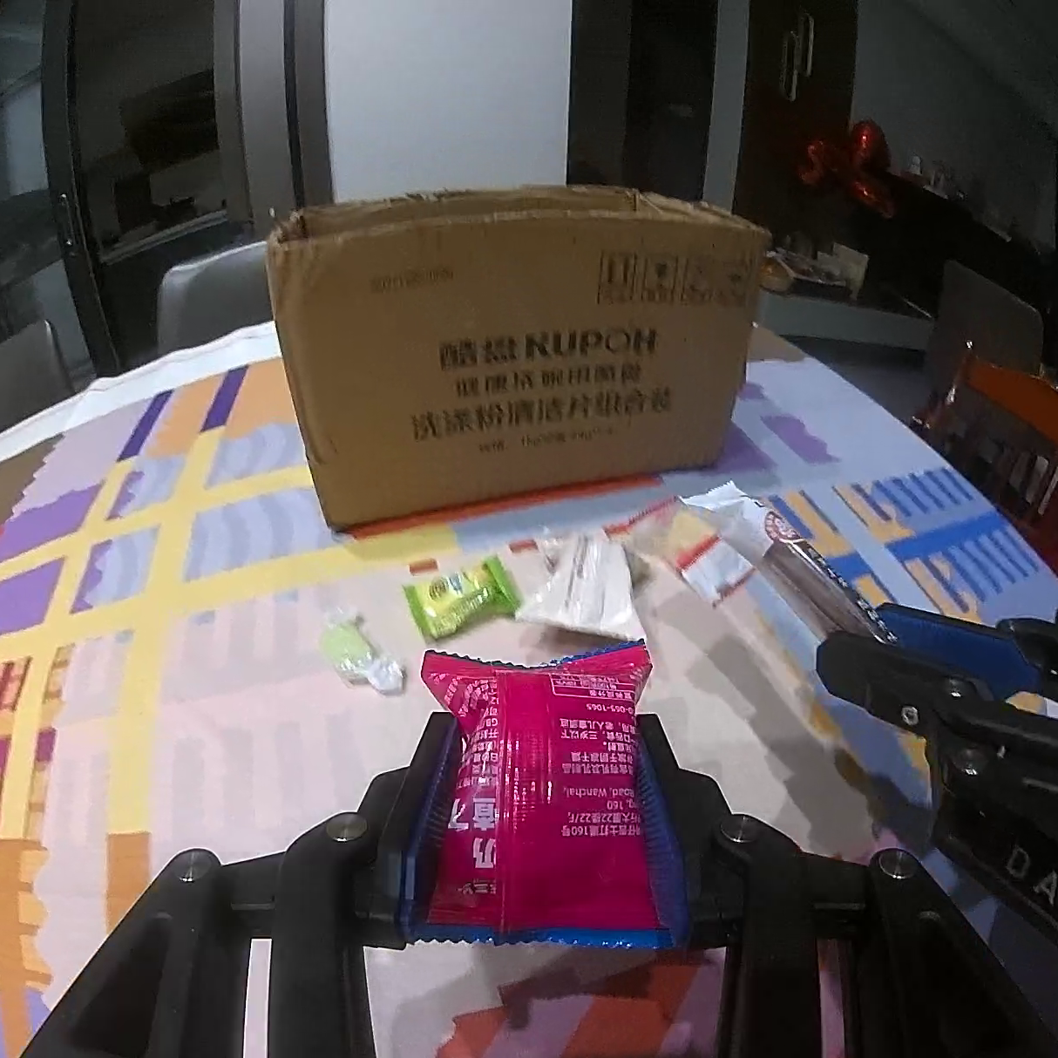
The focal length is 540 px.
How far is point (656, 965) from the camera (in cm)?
13.8
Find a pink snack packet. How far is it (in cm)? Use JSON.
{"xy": [541, 839], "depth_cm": 9.1}
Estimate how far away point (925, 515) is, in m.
0.30
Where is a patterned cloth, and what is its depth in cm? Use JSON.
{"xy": [101, 690], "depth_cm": 19.5}
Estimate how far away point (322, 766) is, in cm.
18.3
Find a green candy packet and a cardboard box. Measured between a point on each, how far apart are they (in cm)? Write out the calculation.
Green candy packet: pixel (444, 603), depth ≈ 22.7 cm
Cardboard box: pixel (473, 348), depth ≈ 21.4 cm
Gap in the image plane ≈ 11.1 cm
Depth gap = 22.7 - 21.4 = 1.3 cm
Straight-line distance = √(gap in the image plane² + depth gap²) = √(11.1² + 1.3²) = 11.2 cm
